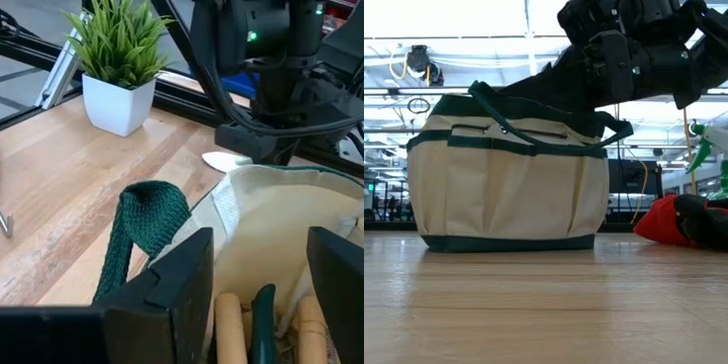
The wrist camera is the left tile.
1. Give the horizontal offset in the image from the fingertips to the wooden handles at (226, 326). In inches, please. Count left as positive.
0.5
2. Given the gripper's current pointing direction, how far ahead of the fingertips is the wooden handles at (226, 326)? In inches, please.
2.4
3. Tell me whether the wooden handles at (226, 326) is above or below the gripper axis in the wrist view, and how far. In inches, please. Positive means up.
-3.7
